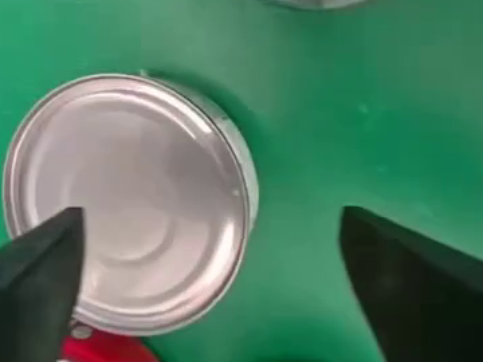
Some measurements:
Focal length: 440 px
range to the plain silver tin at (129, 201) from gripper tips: 4 cm
